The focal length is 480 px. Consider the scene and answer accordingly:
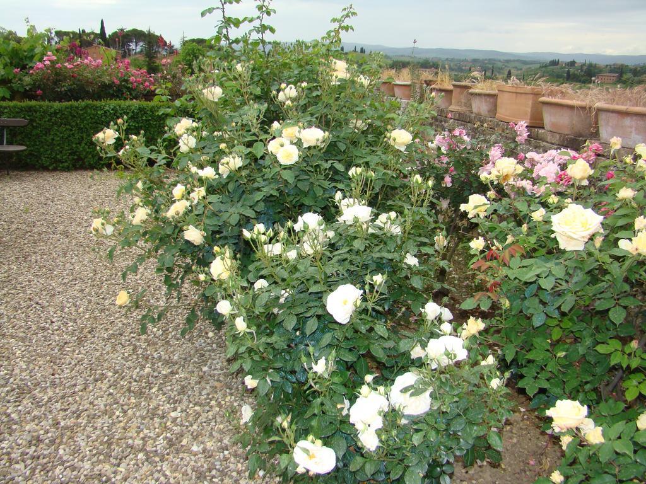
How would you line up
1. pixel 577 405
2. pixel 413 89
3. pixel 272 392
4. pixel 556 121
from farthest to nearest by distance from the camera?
pixel 413 89
pixel 556 121
pixel 272 392
pixel 577 405

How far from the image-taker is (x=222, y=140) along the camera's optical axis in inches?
91.7

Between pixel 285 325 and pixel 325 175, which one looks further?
pixel 325 175

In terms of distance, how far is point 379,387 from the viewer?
117cm

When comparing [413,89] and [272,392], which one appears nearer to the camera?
[272,392]

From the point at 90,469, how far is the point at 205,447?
46 cm

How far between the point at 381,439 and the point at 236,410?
129cm

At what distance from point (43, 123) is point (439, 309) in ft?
23.6

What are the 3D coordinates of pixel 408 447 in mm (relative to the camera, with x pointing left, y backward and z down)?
(-206, -1147, 496)

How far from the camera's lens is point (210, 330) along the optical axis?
2.97 metres

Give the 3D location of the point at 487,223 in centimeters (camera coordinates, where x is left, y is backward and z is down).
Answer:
(-65, -188, -7)

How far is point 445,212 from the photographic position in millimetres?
3535

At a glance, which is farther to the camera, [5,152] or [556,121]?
[5,152]

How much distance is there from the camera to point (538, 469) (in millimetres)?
1907

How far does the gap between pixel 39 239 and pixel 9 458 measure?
9.95 feet

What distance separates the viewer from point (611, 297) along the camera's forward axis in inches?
55.3

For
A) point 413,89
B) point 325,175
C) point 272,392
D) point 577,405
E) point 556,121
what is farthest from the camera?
point 413,89

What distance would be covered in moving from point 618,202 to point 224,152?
1.66m

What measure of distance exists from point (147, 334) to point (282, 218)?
1321 mm

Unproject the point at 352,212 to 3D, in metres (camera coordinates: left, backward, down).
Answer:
(-0.09, -1.50, -0.09)

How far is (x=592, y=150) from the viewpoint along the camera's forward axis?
7.89 ft

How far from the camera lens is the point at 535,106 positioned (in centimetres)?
388

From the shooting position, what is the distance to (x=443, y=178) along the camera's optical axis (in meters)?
3.28
